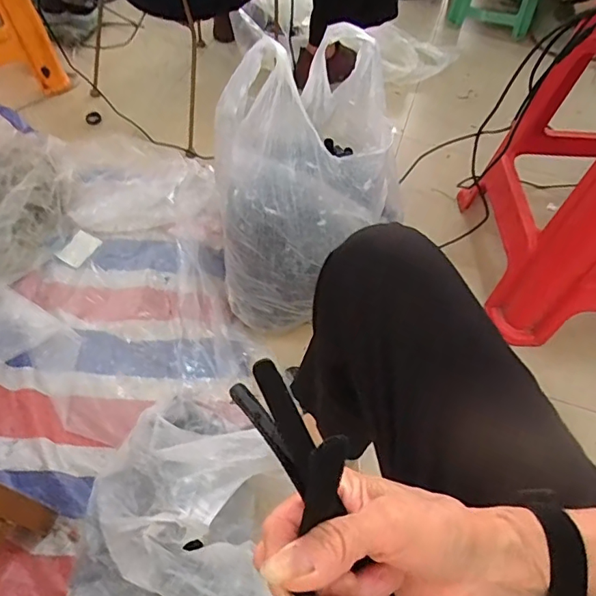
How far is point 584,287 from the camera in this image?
0.80m

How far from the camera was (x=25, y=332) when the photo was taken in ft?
2.62

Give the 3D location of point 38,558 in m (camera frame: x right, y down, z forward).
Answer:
(-0.344, 0.346, 0.655)

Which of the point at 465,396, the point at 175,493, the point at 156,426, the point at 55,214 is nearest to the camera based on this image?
the point at 465,396

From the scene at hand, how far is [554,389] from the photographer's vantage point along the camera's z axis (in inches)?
33.31

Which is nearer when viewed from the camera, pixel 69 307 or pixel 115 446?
pixel 115 446

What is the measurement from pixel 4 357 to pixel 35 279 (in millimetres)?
162

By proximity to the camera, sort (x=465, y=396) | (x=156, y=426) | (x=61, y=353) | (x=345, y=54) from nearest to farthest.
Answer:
(x=465, y=396) < (x=156, y=426) < (x=61, y=353) < (x=345, y=54)

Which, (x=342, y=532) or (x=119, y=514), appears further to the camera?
(x=119, y=514)

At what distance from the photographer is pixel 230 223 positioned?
75.2 cm

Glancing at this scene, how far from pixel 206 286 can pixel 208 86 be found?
0.74 m

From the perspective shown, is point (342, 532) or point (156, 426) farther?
point (156, 426)

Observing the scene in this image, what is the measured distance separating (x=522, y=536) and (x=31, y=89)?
1351 millimetres

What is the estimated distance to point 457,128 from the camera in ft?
4.04

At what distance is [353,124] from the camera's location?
785mm

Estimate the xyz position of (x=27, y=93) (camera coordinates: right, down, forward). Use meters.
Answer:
(-0.652, -0.492, 1.191)

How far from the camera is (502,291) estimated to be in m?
0.91

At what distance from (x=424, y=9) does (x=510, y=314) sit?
1036mm

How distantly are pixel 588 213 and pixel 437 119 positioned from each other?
63.2cm

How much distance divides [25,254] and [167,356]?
325 mm

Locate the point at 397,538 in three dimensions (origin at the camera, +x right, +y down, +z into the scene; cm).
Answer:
(4.4, 10.6, 21.8)

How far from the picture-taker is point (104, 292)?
35.23 inches

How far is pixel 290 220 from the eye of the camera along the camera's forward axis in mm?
701
